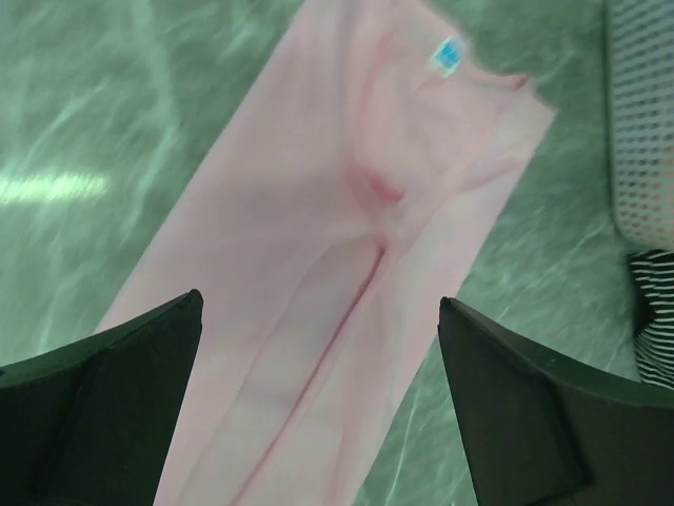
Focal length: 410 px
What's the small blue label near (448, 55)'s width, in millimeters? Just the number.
28
